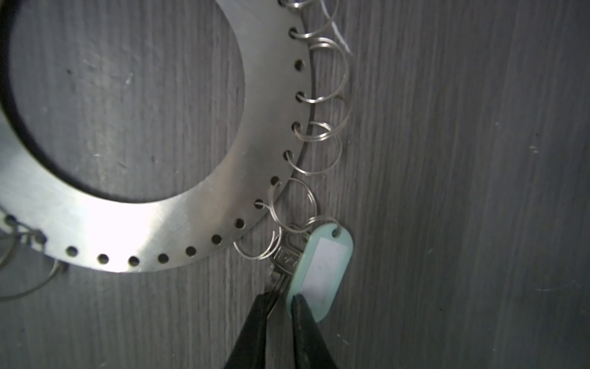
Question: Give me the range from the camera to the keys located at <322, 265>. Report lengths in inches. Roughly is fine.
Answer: about 4 in

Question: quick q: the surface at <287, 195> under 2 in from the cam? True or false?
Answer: false

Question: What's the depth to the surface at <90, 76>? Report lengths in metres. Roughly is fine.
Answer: about 0.08 m

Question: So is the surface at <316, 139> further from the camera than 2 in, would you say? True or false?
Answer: true

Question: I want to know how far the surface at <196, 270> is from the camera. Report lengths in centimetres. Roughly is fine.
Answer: about 9 cm

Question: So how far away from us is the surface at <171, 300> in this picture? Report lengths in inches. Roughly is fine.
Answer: about 4 in

